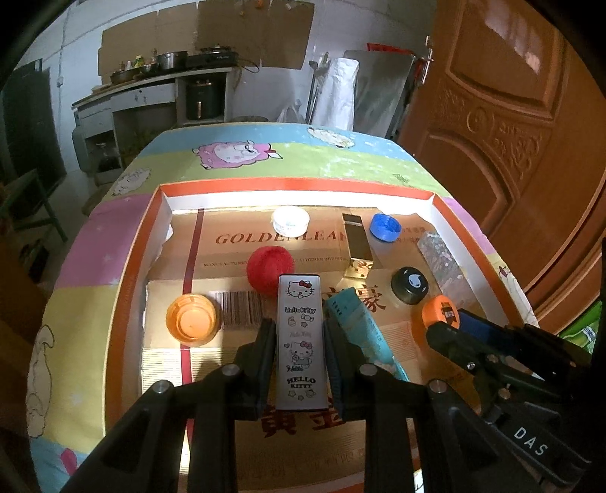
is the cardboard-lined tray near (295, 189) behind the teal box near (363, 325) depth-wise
yes

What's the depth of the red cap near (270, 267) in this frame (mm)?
about 138 mm

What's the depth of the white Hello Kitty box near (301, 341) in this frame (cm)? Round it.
about 11 cm

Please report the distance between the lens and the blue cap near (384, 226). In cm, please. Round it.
about 21 cm

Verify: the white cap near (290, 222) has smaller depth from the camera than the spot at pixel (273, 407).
no

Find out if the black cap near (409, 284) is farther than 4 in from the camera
yes

